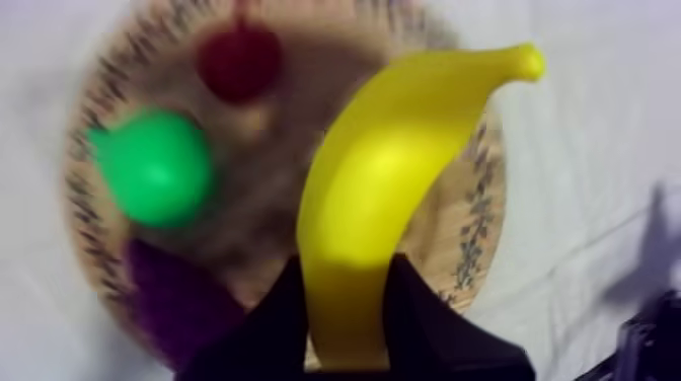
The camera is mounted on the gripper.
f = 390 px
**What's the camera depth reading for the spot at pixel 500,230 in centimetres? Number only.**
27.3

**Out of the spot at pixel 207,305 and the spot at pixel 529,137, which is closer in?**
spot at pixel 207,305

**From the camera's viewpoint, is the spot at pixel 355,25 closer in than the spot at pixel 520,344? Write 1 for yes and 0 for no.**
1

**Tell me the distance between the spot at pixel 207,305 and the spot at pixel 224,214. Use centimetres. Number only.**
6.3

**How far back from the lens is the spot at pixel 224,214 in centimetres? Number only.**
25.7

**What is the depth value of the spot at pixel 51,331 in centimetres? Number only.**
27.1

